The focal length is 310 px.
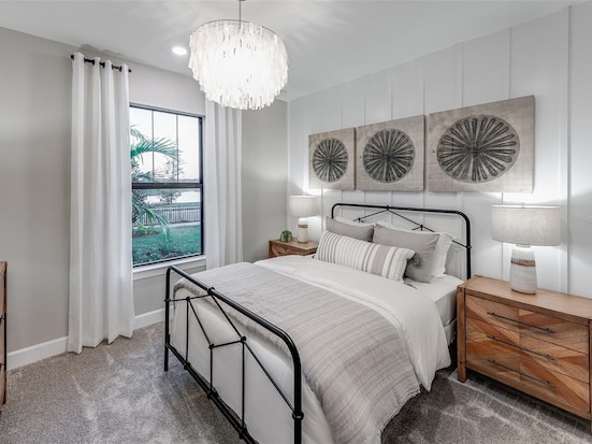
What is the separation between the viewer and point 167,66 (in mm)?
3053

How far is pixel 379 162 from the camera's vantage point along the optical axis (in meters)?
3.24

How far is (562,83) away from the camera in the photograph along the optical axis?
7.30ft

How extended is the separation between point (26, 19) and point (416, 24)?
9.53 feet

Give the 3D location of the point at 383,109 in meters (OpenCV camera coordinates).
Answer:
(0.89, -1.16, 3.21)

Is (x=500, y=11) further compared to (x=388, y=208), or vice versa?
(x=388, y=208)

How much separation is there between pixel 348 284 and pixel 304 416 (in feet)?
3.41

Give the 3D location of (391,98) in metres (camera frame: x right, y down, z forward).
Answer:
(0.95, -1.24, 3.14)

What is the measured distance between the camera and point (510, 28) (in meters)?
2.42

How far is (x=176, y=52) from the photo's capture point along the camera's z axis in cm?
276

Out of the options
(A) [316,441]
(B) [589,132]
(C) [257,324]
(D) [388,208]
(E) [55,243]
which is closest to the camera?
(A) [316,441]

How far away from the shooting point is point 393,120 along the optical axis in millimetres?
3089

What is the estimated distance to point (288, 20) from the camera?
90.4 inches

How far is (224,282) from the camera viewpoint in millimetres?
2209

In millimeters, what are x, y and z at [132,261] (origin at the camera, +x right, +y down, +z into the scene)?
(-1653, 401, 3055)

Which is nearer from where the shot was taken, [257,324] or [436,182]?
[257,324]

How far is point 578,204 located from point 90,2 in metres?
3.59

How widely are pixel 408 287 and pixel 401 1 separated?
1950mm

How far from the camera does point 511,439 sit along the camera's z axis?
1.79m

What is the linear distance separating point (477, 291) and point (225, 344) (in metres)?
1.72

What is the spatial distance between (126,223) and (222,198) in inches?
41.6

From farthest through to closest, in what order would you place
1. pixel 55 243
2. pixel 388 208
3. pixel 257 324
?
pixel 388 208, pixel 55 243, pixel 257 324

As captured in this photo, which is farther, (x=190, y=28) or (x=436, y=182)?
(x=436, y=182)
